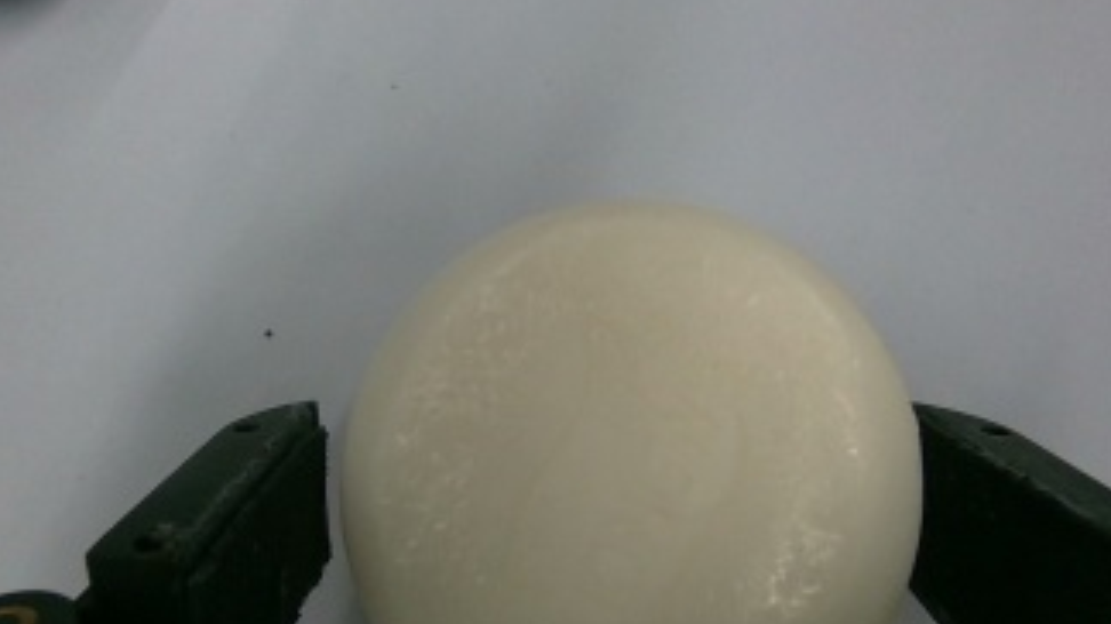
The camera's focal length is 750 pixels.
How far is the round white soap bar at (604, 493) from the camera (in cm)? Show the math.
True size: about 6.0 cm
Edge pixels: (344, 493), (920, 493)
Size in pixels = 920 - 344 = 576 px
Depth = focal length * true size / size in pixels = 750 * 6.0 / 576 = 7.8 cm
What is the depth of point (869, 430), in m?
0.077
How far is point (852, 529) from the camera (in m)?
0.075
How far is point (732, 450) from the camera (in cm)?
7.7
